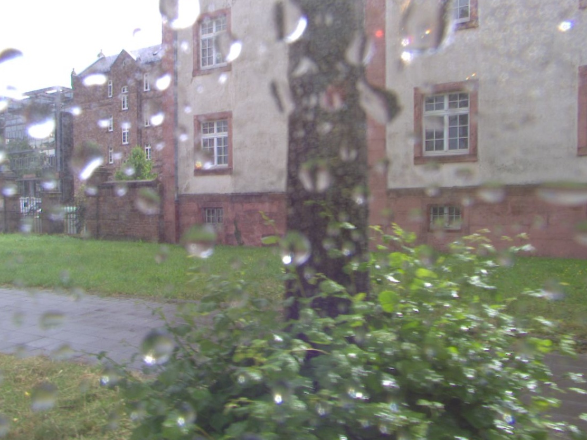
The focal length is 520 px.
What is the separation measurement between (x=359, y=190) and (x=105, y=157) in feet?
212

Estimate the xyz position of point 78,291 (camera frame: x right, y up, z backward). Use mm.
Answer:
(-3503, -1122, -8110)

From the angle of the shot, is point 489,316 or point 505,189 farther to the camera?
point 505,189

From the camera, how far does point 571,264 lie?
35.0 feet

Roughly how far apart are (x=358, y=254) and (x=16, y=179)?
24534 millimetres

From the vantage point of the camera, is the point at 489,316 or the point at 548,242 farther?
the point at 548,242

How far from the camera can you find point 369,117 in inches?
97.1

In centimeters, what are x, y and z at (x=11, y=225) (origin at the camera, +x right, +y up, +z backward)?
(-1290, -24, -2253)

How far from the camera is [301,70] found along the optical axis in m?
2.49

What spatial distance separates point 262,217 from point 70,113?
60143mm

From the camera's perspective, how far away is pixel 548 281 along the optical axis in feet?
26.9

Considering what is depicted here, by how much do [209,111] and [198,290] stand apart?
35.8 feet

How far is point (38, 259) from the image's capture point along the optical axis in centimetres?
1149

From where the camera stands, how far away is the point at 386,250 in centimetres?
287

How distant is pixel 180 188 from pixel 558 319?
1421 cm

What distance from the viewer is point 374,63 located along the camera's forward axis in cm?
251

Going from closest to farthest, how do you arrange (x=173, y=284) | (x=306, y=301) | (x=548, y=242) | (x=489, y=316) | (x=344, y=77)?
(x=344, y=77) → (x=489, y=316) → (x=306, y=301) → (x=173, y=284) → (x=548, y=242)

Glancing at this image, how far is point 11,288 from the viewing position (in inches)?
335

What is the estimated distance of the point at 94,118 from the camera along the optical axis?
62.8 metres

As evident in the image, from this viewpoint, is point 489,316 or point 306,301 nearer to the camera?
point 489,316

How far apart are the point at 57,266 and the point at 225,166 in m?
8.15

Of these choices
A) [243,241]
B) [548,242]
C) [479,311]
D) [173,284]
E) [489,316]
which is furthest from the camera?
[243,241]

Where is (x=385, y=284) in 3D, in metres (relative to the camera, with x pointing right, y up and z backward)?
(0.47, -0.33, -2.79)
